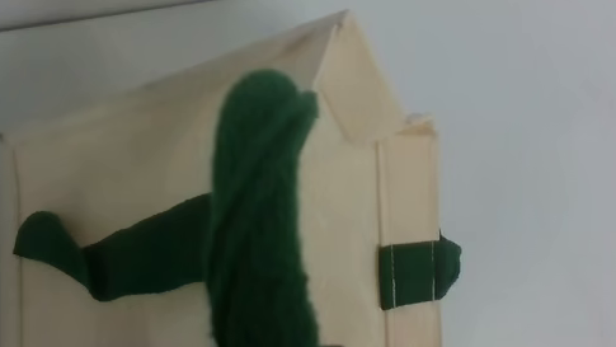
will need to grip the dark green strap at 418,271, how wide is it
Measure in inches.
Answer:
1.5
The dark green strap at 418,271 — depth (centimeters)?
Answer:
49.6
